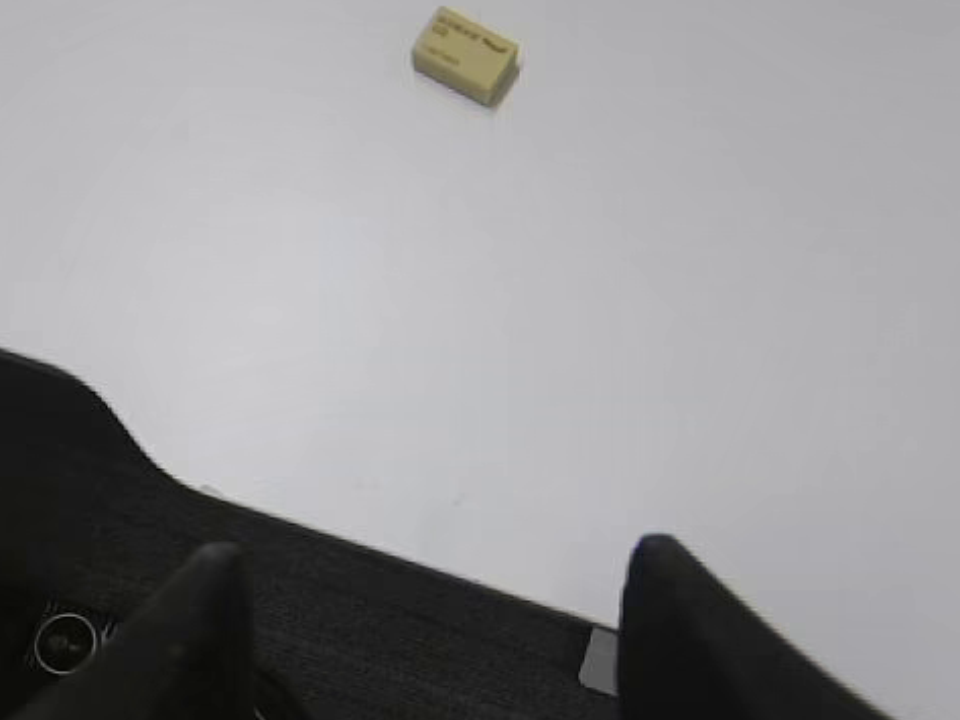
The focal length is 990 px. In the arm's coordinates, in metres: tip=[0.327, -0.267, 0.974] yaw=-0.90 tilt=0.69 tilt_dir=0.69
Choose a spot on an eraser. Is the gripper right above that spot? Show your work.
Eraser: pixel (459, 53)
Going straight down, the gripper lands at: (441, 669)
Offset right in the image ≈ 0.007 m
Offset up in the image ≈ 0.202 m
Image right, in the arm's axes = (cos(yaw), sin(yaw)) = (cos(-0.90), sin(-0.90)) = (0.622, -0.783)
Image up, in the arm's axes = (-sin(yaw), cos(yaw)) = (0.783, 0.622)
Move = offset right × image right + offset up × image up = 0.007 × (0.622, -0.783) + 0.202 × (0.783, 0.622) = (0.163, 0.120) m
New position = tip + move = (0.327, -0.267) + (0.163, 0.120) = (0.490, -0.147) m
Distance to move = √(0.163² + 0.120²) = 0.202 m
Lined up (within 0.02 m)? 0.202 ≥ 0.02, so no
